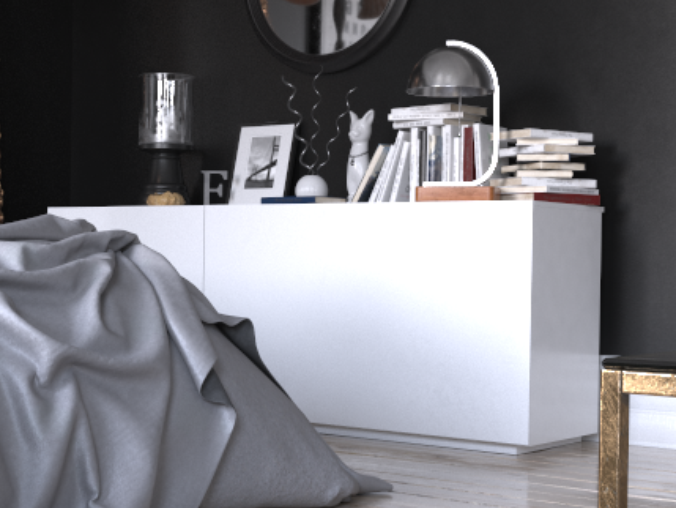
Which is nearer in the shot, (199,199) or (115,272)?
(115,272)

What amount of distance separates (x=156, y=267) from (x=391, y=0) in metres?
2.60

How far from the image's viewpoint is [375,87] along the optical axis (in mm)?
5983

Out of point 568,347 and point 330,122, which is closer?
point 568,347

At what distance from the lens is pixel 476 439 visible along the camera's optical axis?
16.2 feet

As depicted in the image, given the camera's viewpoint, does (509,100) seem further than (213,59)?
No

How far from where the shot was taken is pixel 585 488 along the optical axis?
421cm

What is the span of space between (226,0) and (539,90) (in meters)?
1.69

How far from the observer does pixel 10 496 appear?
2971 millimetres

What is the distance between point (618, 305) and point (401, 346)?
34.2 inches

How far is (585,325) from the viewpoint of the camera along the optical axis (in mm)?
5170

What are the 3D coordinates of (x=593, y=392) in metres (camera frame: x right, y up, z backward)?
(0.94, -0.51, -5.23)

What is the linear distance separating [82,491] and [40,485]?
134 mm

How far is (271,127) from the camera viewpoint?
627 centimetres

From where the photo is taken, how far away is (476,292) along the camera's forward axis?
194 inches

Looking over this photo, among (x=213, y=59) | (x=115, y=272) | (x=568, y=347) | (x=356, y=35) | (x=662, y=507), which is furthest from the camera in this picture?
(x=213, y=59)

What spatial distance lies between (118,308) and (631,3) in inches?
107

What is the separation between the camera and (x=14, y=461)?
301 cm

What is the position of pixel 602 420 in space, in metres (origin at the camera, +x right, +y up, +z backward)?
(0.28, -0.17, -1.48)

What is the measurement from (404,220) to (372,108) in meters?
1.01

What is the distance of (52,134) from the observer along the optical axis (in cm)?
693

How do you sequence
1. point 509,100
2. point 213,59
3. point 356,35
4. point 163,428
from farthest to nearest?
point 213,59 → point 356,35 → point 509,100 → point 163,428

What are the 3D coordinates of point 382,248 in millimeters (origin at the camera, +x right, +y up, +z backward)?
(160, 20, -5169)
